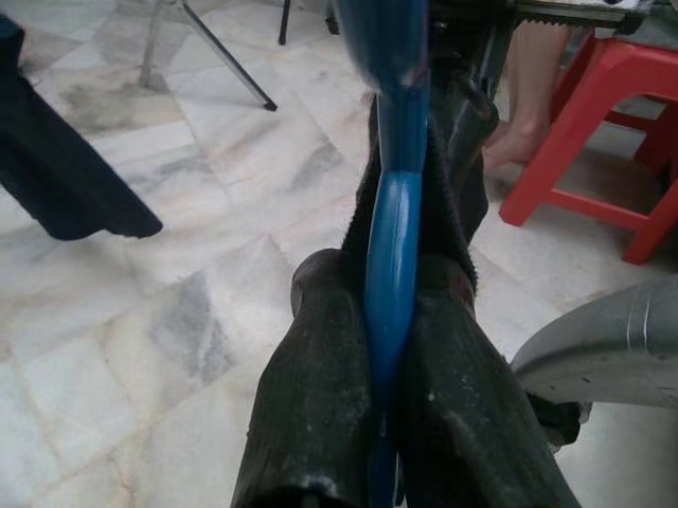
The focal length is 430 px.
In terms of depth, which comes first from the camera: the red stool at (573, 125) or the surface at (638, 319)?
Answer:
the surface at (638, 319)
Please give distance of the red stool at (573, 125) from the surface at (638, 319). Use cm.
Answer:
about 60.5 centimeters
Which sits in front relative to the camera, the surface at (385, 276) or the surface at (86, 380)?
Answer:
the surface at (385, 276)
